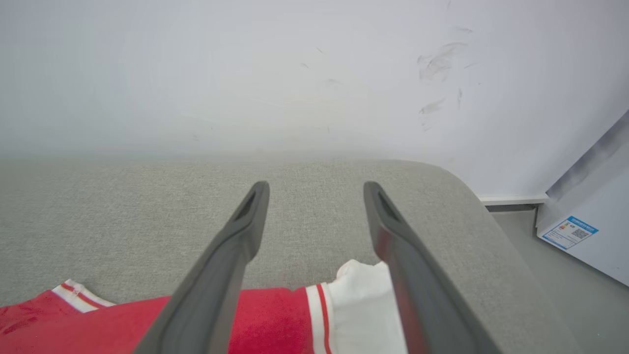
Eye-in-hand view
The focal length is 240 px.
Distance from camera to the spot at <306, 328>: does it exceed 390mm?
Answer:
No
what is distance of the spot at <102, 111> to the camera
Answer:
The spot at <102, 111> sits 426mm from the camera.
What depth would a depth sensor at the camera report for the spot at <368, 34>?
Answer:
The distance between the lens and the spot at <368, 34> is 380mm.
Estimate how far the spot at <89, 148> lies from the spot at <306, 213> in the physical scene.
Answer:
Between the spot at <306, 213> and the spot at <89, 148>, the distance is 498mm.
Note to self: check how much farther the spot at <250, 121> is from the camera than the spot at <293, 331>.
Answer:
The spot at <250, 121> sits deeper in the scene than the spot at <293, 331>, by 308mm.
I'm trying to tell which is farther from the camera, the spot at <306, 213> or the spot at <89, 148>.
Answer:
Between the spot at <306, 213> and the spot at <89, 148>, the more distant from the lens is the spot at <89, 148>.
